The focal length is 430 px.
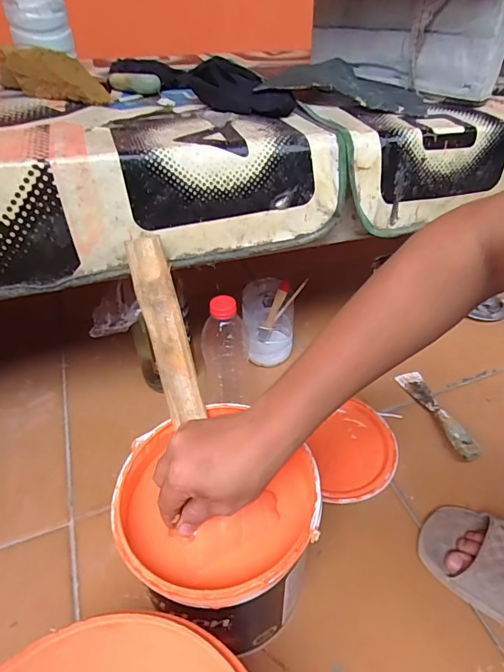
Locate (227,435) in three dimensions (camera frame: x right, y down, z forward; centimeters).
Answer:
(-1.8, 7.3, 32.1)

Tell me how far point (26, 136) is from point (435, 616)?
0.663 meters

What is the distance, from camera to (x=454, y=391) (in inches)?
27.47

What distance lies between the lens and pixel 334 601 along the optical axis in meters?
0.472

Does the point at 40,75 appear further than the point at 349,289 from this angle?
No

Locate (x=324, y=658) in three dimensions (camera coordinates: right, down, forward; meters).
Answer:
(0.073, 0.322, 0.437)

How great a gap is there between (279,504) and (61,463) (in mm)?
356

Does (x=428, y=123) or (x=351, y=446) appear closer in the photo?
(x=428, y=123)

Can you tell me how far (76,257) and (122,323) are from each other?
0.155m

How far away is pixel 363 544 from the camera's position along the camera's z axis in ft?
1.704

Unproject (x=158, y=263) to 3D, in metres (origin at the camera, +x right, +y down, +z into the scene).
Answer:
(-0.093, -0.073, 0.429)

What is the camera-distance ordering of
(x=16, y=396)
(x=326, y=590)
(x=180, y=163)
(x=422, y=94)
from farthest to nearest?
(x=16, y=396) → (x=422, y=94) → (x=326, y=590) → (x=180, y=163)

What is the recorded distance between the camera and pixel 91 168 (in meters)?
0.406

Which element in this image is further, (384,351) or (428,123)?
(428,123)

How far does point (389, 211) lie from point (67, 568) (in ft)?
1.863

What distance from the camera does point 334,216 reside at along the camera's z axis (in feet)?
1.579

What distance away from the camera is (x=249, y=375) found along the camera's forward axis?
29.22 inches

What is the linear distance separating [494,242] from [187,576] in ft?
1.140

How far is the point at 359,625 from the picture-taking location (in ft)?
1.508

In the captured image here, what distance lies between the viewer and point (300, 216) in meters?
0.473

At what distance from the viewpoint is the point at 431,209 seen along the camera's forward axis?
53.8 cm

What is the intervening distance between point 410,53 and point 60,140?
1.652ft

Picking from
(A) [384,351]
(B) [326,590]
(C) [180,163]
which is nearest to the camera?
(A) [384,351]
